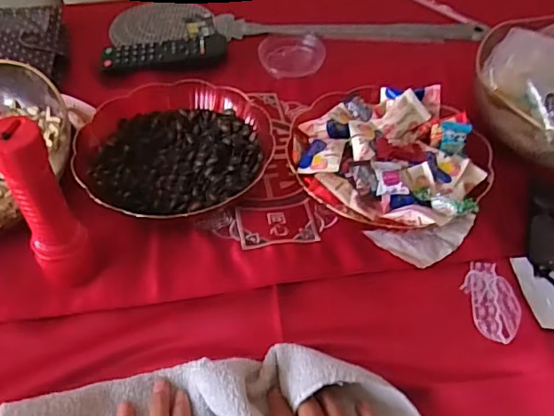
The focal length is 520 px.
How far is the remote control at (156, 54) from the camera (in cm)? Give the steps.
Opposite edges: (100, 63), (227, 48)
Actual span across the line of sight ≈ 15.9 cm
Span in pixels = √((227 - 100)² + (63 - 48)²) = 128 px
Distance from the camera = focal length × actual span / span in pixels = 520 × 15.9 / 128 = 64.6 cm
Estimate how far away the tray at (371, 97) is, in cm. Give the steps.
Opposite edges: (290, 131), (493, 185)
Actual span across the line of sight ≈ 21.3 cm
Span in pixels = √((493 - 290)² + (185 - 131)²) = 210 px
Distance from the camera = focal length × actual span / span in pixels = 520 × 21.3 / 210 = 52.7 cm
